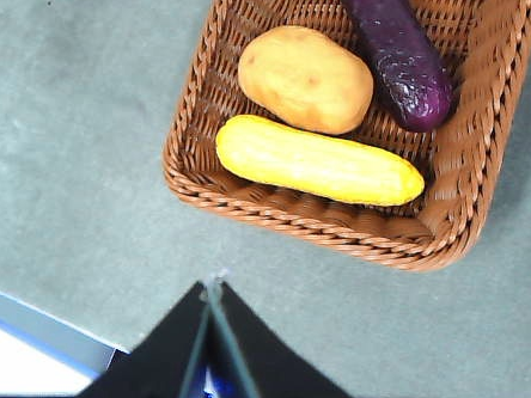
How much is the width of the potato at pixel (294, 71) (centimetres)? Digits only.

5.4

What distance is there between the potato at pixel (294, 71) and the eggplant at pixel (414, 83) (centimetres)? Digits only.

7.0

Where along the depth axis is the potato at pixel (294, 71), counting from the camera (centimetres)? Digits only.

32.2

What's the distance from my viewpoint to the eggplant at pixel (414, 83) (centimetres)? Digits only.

31.8

